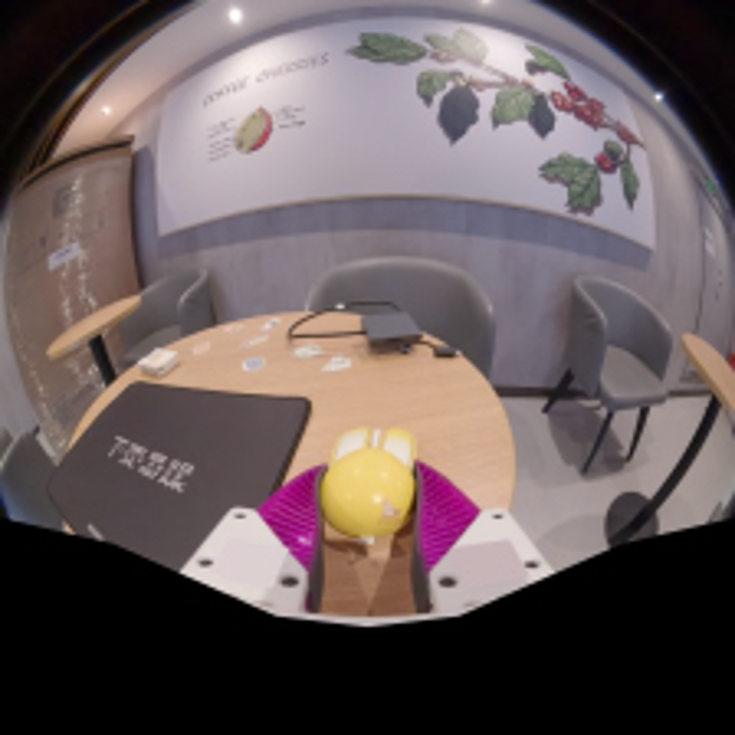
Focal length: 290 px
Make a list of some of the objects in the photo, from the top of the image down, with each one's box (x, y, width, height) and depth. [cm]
1. gray chair: [305, 256, 190, 121]; 105.1 cm
2. gray chair: [121, 269, 92, 99]; 111.9 cm
3. small white box: [138, 348, 39, 29]; 34.0 cm
4. black laptop: [49, 384, 263, 187]; 19.1 cm

